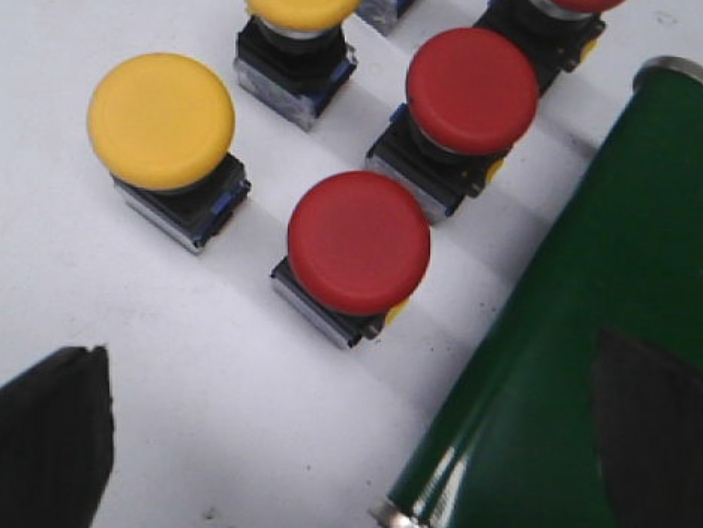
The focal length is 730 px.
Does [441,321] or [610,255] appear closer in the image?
[610,255]

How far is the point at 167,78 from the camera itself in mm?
196

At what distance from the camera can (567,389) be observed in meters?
0.195

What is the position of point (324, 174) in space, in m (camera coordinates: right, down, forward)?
(-0.010, -0.033, 0.274)

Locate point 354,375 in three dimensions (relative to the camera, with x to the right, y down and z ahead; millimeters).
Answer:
(1, 39, 259)

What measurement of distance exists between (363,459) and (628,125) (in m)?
0.138

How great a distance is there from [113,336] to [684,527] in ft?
0.669

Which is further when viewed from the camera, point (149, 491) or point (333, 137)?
point (333, 137)

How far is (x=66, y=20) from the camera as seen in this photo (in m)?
0.275

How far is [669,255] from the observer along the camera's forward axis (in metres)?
0.207

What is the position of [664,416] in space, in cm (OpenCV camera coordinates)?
(3.8, 1.9, 9.2)

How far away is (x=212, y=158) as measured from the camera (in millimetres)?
194

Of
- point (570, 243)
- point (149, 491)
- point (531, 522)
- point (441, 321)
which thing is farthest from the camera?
point (441, 321)

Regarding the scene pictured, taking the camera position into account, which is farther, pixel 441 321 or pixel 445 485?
pixel 441 321

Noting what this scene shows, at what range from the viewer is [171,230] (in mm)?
247

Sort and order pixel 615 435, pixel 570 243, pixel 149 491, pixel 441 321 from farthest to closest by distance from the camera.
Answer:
pixel 441 321
pixel 149 491
pixel 570 243
pixel 615 435

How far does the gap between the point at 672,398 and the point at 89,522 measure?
7.7cm

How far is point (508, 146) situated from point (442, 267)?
0.074m

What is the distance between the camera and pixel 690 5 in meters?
0.310

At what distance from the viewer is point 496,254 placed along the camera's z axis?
0.902 feet

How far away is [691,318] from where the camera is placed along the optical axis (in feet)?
0.669

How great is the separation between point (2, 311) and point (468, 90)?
0.170m

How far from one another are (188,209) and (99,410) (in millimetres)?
130
